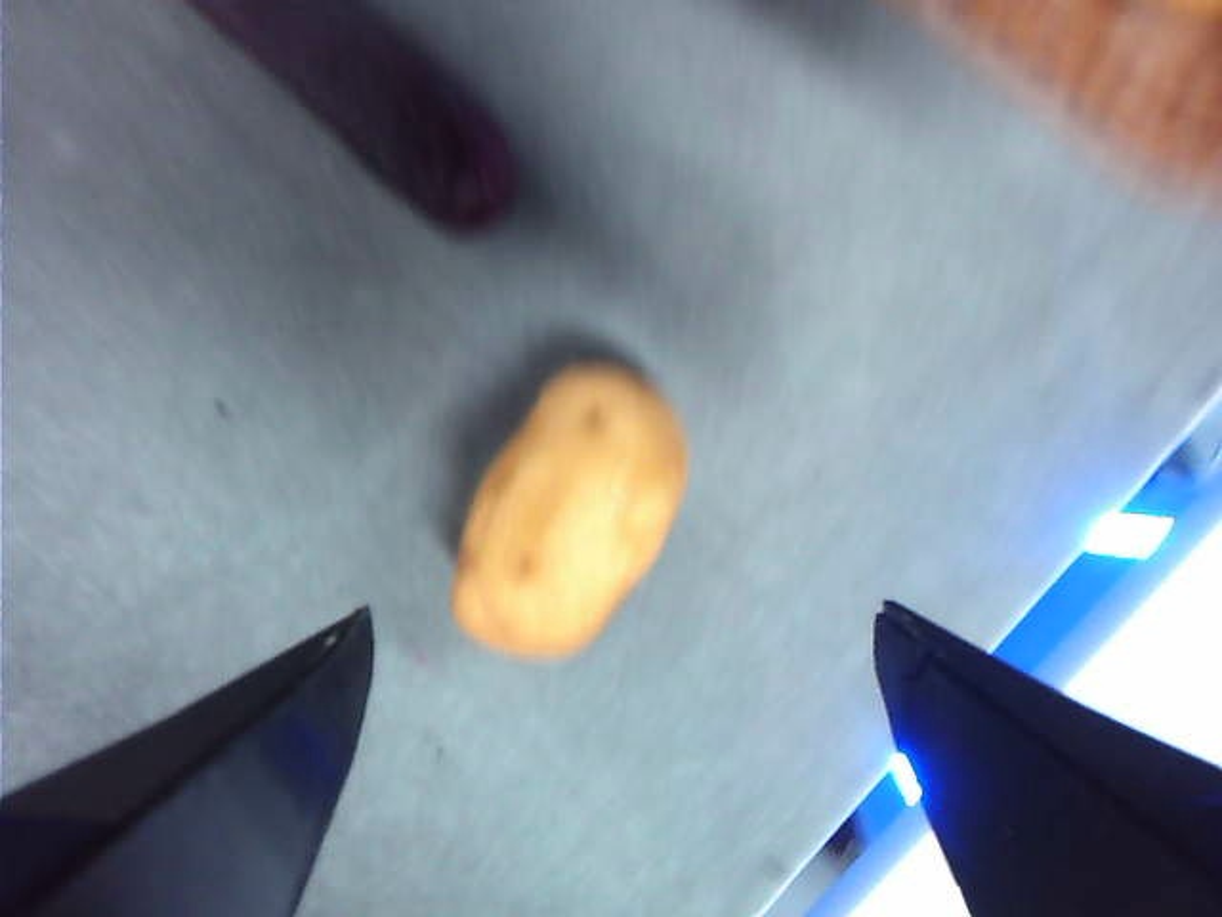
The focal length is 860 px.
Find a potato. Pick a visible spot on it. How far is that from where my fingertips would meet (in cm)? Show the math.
Where the fingertips would meet: pixel (624, 635), depth ≈ 13.3 cm
Potato: pixel (569, 509), depth ≈ 24.5 cm
Forward = object depth - fingertip depth = 24.5 - 13.3 = 11.2 cm
Right of the fingertips ≈ -1.6 cm
Down from the fingertips ≈ -1.3 cm
Distance = √(forward² + right² + down²) = √(11.2² + (-1.6)² + (-1.3)²) = 11.4 cm
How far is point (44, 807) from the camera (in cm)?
7.8
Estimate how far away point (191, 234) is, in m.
0.30
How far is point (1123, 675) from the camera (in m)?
0.29
